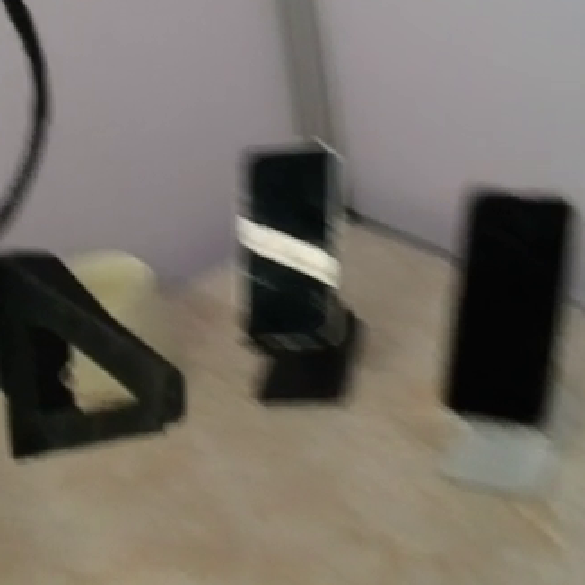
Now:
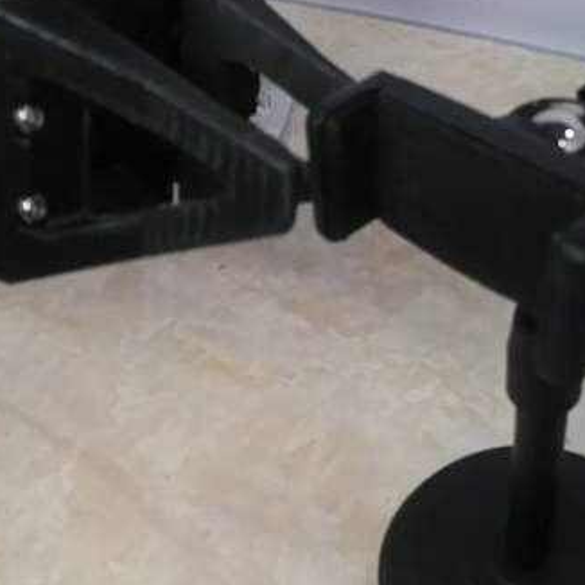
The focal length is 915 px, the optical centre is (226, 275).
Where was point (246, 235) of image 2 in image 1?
moved
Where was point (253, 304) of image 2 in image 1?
out of view
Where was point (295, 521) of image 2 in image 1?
out of view
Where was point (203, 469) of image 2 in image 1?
out of view
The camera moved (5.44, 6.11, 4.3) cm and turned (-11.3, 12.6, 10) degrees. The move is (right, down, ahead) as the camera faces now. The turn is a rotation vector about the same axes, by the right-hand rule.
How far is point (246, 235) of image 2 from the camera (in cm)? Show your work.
Match in image 1: it moved, so can't triangulate
Depth by eye ≈ 18.5 cm
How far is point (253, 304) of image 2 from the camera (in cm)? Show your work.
Match in image 1: out of view, so can't triangulate
Depth by eye ≈ 47.4 cm
